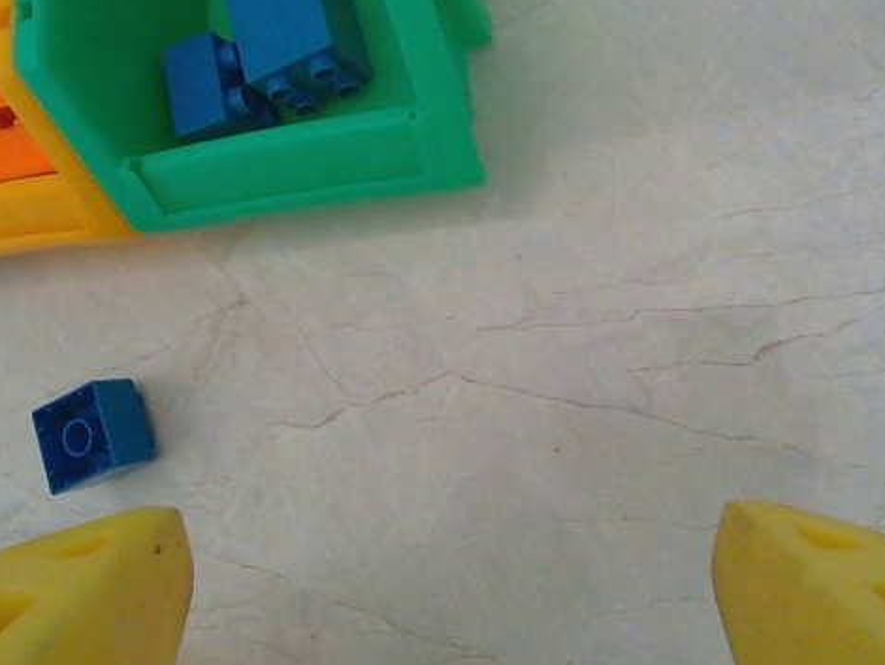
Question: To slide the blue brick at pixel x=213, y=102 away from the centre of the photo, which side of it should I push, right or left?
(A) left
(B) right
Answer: B

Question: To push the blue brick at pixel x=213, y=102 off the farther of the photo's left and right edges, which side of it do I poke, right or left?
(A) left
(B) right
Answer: A

